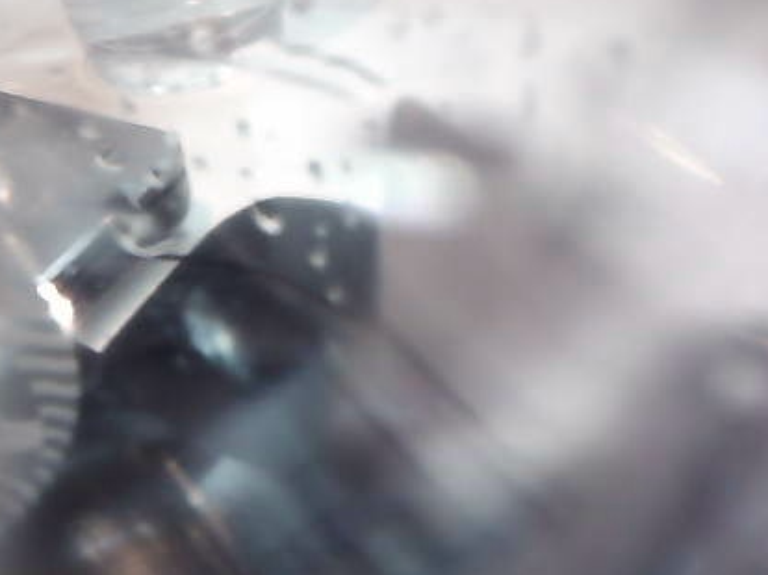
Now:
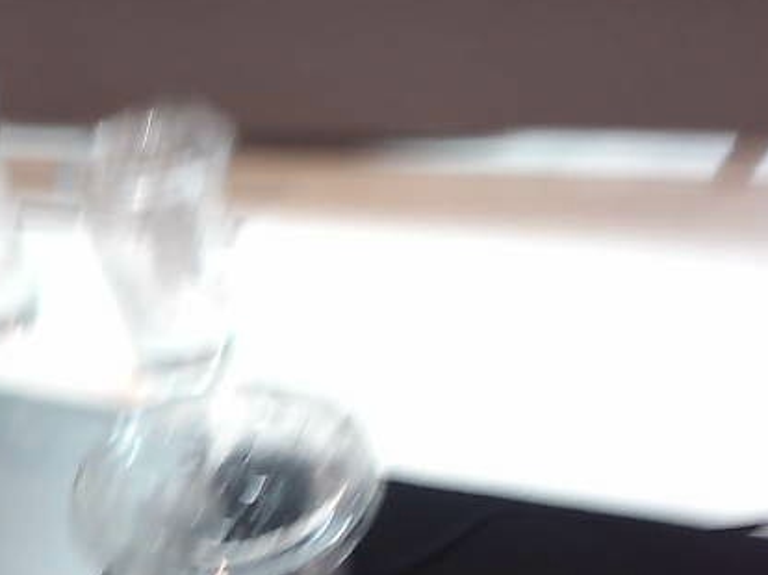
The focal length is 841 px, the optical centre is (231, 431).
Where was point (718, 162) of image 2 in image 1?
out of view
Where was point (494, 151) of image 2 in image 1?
out of view
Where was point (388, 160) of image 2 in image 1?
out of view
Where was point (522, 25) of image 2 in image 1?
out of view
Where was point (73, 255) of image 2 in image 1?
out of view
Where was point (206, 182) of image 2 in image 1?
out of view
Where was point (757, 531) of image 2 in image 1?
out of view
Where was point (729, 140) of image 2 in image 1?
out of view
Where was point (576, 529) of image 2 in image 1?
out of view
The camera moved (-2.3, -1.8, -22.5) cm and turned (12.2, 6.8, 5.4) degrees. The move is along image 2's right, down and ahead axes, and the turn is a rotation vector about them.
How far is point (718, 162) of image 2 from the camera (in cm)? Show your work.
Same point in image 1: out of view, so can't triangulate
Depth: about 59.5 cm
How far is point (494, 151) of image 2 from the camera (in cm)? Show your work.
Same point in image 1: out of view, so can't triangulate
Depth: about 67.0 cm
